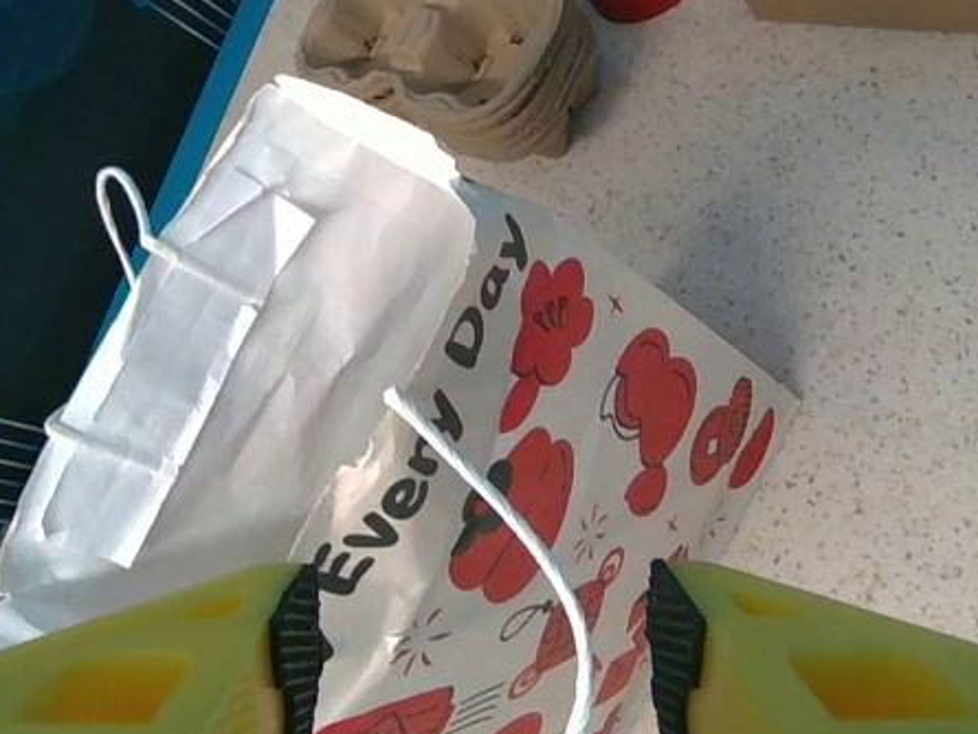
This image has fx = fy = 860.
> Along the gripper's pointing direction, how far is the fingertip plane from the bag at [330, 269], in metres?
0.246 m
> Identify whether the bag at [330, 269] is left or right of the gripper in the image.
Left
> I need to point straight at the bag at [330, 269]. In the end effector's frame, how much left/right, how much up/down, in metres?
Left: 0.058 m, then down: 0.076 m
